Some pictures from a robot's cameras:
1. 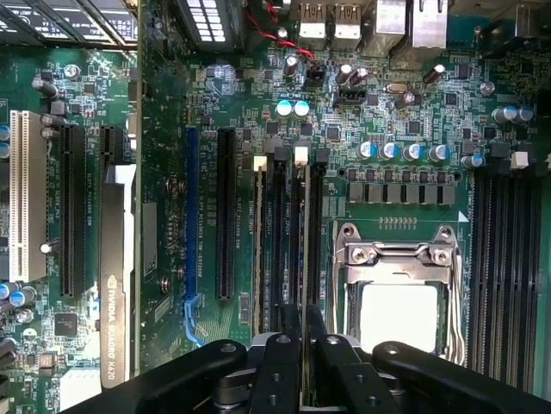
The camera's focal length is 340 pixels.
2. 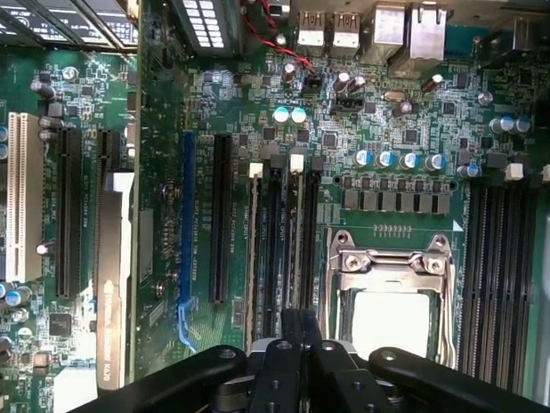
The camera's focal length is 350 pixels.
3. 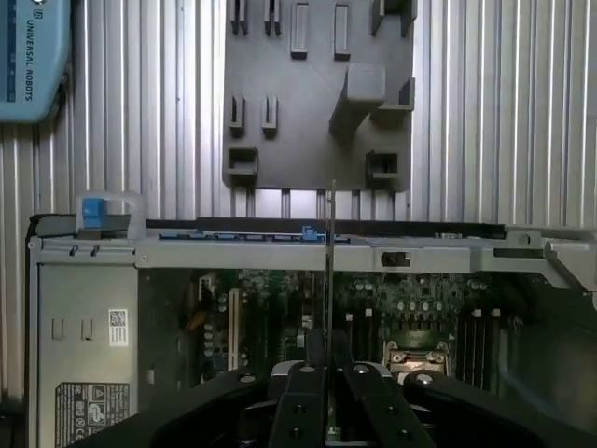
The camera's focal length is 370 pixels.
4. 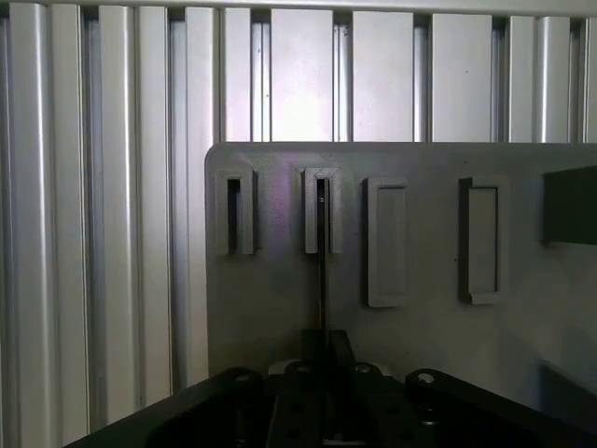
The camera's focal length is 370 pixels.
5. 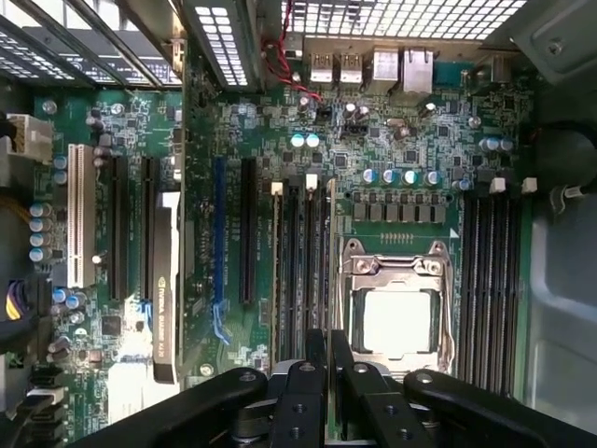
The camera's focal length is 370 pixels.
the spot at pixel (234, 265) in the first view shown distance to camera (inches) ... 7.3
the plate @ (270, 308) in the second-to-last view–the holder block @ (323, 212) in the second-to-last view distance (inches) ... 2.1
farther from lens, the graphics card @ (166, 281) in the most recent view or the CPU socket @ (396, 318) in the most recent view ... CPU socket
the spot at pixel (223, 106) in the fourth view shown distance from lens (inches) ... 6.9
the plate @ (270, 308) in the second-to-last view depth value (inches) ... 6.7
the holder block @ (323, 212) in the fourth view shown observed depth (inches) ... 6.0
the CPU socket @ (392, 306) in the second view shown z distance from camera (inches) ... 7.5
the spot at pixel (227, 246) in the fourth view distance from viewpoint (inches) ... 5.9
